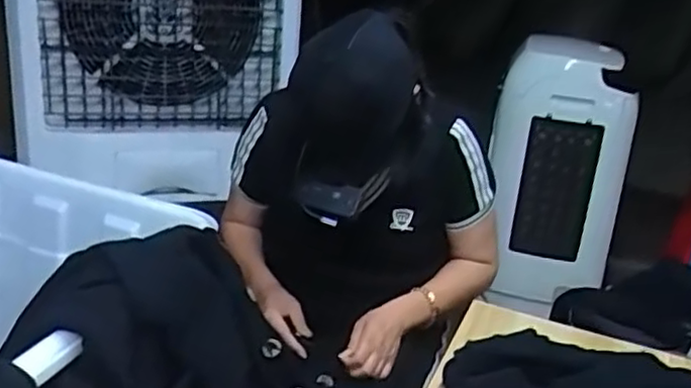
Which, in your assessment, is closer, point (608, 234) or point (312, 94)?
point (312, 94)

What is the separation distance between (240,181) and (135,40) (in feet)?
2.502

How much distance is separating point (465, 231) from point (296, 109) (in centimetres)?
34.2

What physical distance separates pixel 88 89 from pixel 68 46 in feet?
0.379

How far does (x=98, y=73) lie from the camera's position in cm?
183.8

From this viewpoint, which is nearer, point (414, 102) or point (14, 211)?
point (414, 102)

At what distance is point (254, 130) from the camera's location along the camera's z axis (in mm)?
1188

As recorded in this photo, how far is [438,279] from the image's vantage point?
1196mm

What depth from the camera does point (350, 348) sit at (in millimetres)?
1040

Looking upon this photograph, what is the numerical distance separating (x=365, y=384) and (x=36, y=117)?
1.179 m

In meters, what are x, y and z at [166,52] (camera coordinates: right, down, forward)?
(-0.476, -0.377, 1.875)

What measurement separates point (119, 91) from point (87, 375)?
3.921 feet

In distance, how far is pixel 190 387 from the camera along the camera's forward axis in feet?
2.993

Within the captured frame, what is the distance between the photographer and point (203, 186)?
1.939 m

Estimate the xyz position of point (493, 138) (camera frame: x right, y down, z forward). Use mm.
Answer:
(374, -139, 1789)

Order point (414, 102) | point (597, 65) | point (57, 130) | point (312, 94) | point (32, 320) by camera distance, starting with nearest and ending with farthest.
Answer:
point (32, 320)
point (414, 102)
point (312, 94)
point (597, 65)
point (57, 130)

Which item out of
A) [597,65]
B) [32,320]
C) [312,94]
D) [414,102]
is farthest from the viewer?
[597,65]

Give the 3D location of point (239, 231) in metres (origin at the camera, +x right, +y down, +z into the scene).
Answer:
(-0.193, 0.069, 1.295)

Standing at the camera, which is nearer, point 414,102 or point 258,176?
point 414,102

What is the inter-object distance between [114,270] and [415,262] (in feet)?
1.676

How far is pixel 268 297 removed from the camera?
111.7cm

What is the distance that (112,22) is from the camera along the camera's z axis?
5.934 feet

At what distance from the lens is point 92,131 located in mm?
1868
